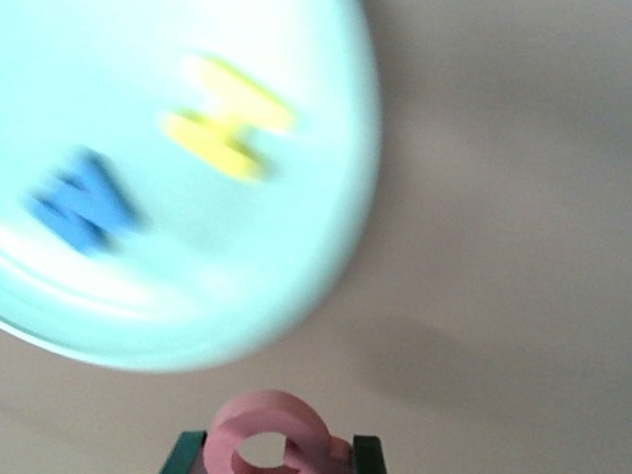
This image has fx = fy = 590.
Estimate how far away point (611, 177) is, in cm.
17.5
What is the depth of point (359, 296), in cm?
21.7
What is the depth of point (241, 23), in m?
0.175
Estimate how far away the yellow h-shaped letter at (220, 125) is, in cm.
19.2
